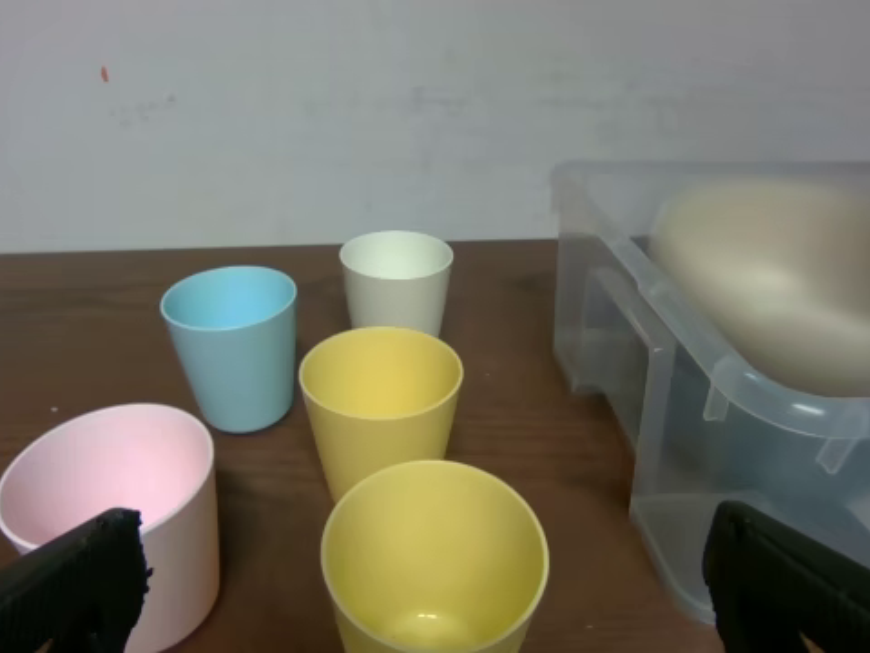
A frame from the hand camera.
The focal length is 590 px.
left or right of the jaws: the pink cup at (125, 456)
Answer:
Going by the photo, left.
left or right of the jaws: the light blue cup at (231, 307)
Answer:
Going by the photo, left.
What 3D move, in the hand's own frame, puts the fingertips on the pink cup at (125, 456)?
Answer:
The fingertips will meet the pink cup at (125, 456) after a gripper-frame move of 0.126 m left, 0.093 m down and 0.136 m forward.
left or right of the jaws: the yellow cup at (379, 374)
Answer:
Going by the photo, left.
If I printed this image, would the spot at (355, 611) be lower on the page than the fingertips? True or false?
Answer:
True.
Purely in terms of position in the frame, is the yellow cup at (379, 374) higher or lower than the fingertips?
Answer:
In the frame, the yellow cup at (379, 374) appears higher than the fingertips.
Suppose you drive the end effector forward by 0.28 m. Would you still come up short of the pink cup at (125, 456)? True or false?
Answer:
false
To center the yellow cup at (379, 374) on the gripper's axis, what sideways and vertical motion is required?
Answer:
Move the gripper 0.018 m left and 0.090 m down.
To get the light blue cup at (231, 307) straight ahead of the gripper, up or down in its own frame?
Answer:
Move down.
